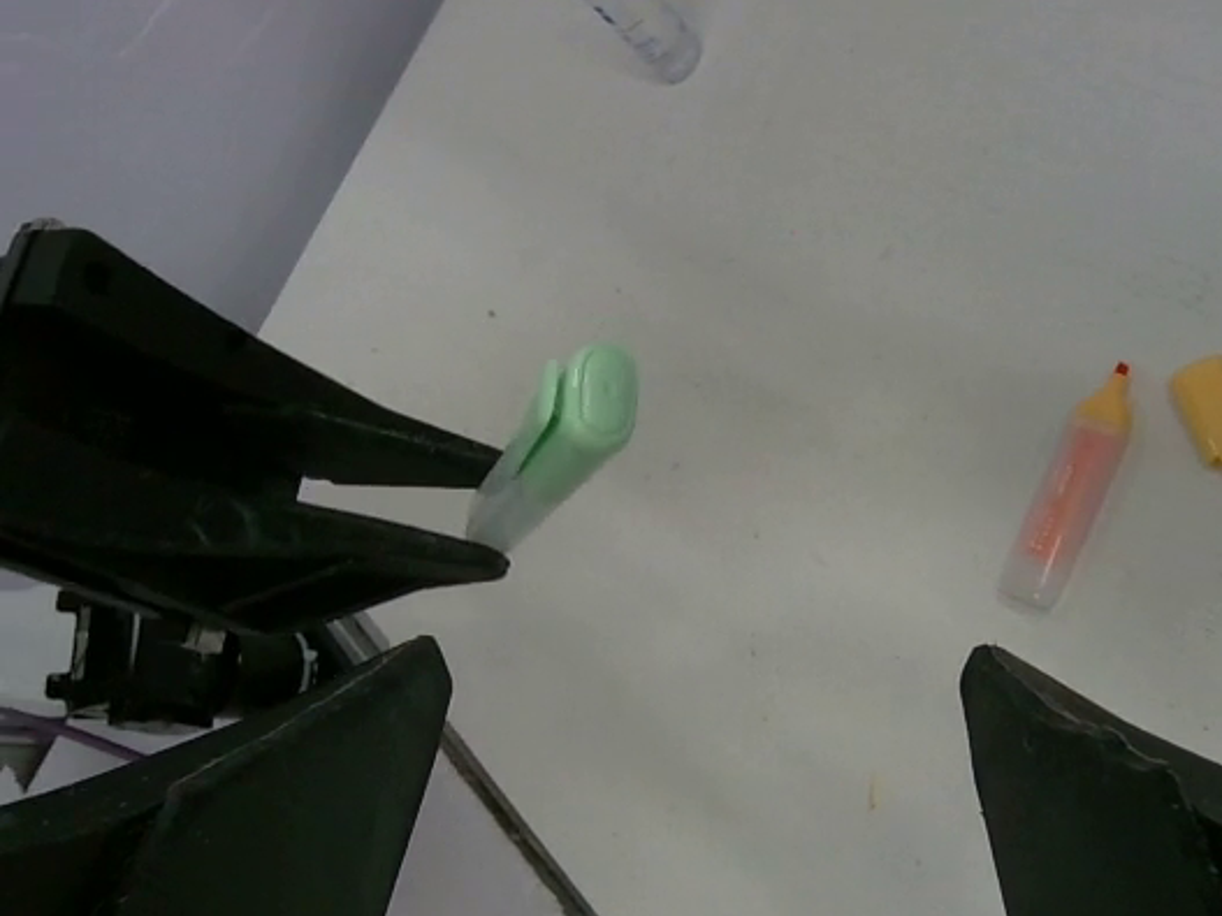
[request] What width must the gripper clear to close on the orange marker @ (1074, 488) in m? Leave out the unit.
[reply] 0.025
[request] Judging from the image, how far is the orange marker @ (1074, 488) from the green marker @ (585, 406) in m? Leave out the unit.
[reply] 0.241
[request] What distance separates the green marker @ (585, 406) from the camera in m? Leave out the unit.
[reply] 0.185
[request] How long is the orange marker @ (1074, 488), as best you can tell in m? Leave out the unit.
[reply] 0.104
